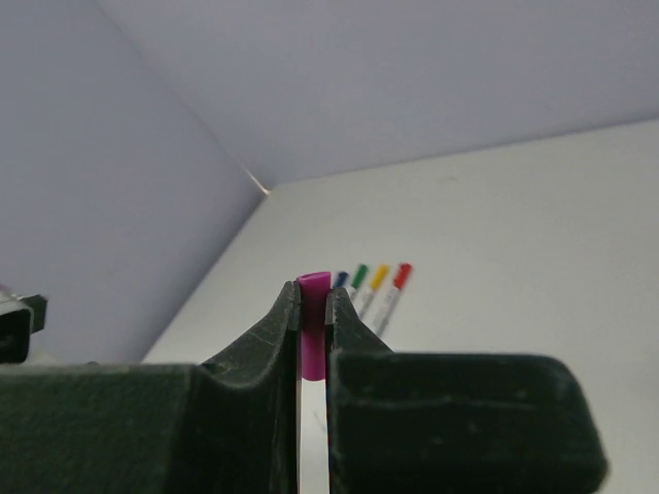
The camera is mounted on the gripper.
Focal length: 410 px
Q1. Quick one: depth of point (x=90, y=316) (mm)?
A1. 774mm

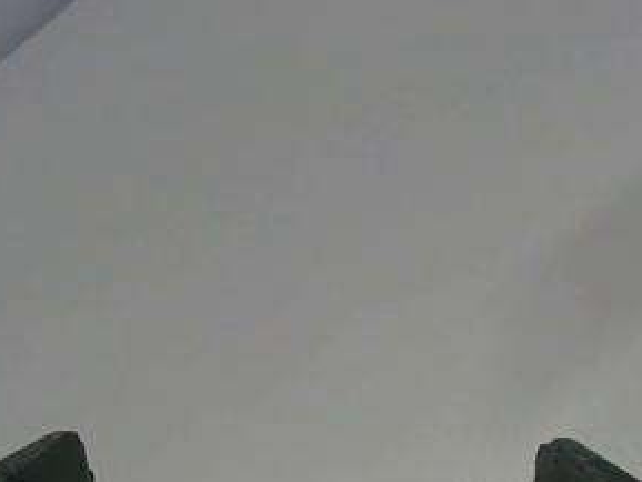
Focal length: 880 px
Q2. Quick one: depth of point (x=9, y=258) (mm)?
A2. 543mm

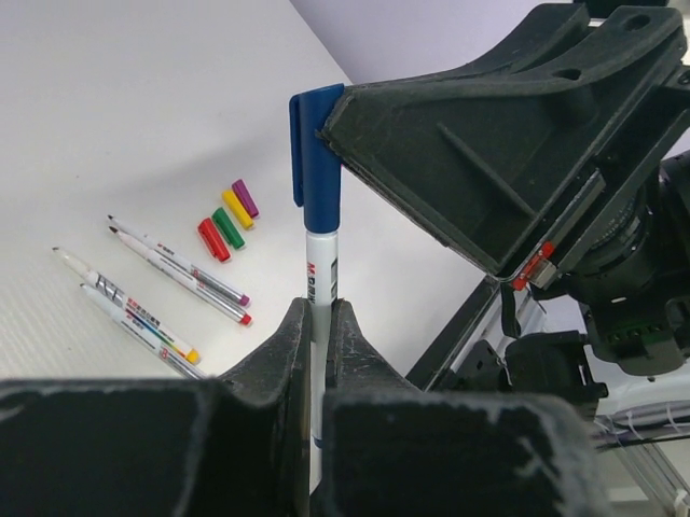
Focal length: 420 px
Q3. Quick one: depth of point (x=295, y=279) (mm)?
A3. 423mm

